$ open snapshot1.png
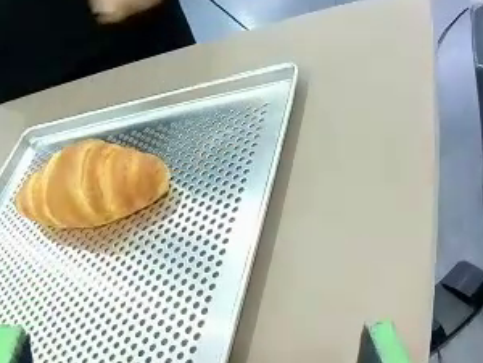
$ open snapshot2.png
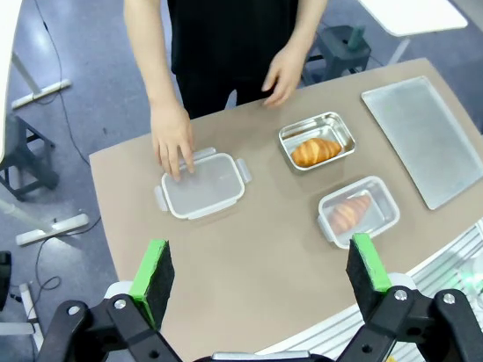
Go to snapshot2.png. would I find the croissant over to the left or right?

Right.

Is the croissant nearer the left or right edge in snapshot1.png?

Left.

